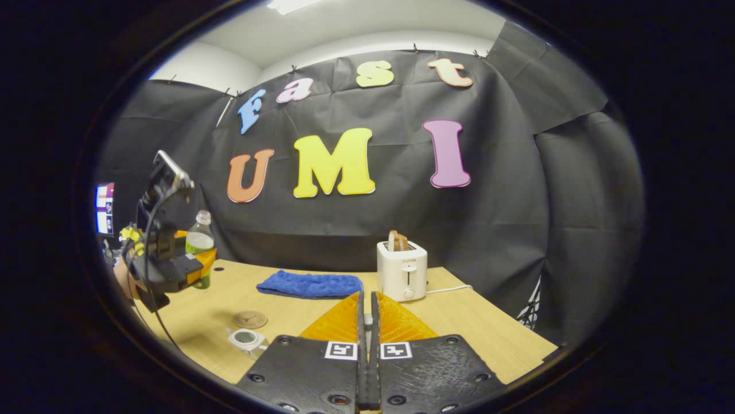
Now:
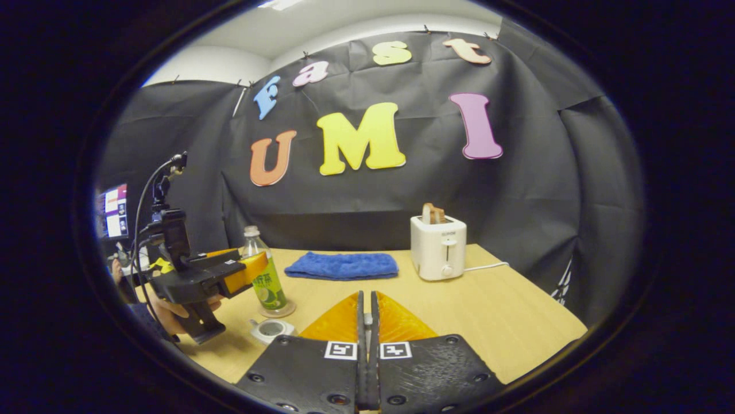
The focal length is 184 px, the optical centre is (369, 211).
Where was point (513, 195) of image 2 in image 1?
[479, 221]
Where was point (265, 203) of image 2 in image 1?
[240, 220]
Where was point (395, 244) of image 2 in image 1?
[362, 267]
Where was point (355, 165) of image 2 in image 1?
[326, 190]
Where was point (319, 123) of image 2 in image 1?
[296, 144]
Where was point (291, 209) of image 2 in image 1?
[265, 227]
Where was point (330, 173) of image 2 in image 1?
[303, 196]
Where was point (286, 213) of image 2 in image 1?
[259, 231]
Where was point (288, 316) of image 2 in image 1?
[260, 328]
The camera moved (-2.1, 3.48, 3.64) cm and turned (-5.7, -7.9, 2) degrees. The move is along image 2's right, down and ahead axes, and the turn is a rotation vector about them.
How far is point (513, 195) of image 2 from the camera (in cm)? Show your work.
Same point in image 1: (479, 221)
Lens distortion: too large to triangulate
Depth ≈ 52.3 cm
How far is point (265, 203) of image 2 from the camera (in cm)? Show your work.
Same point in image 1: (240, 220)
Lens distortion: too large to triangulate
Depth ≈ 81.8 cm
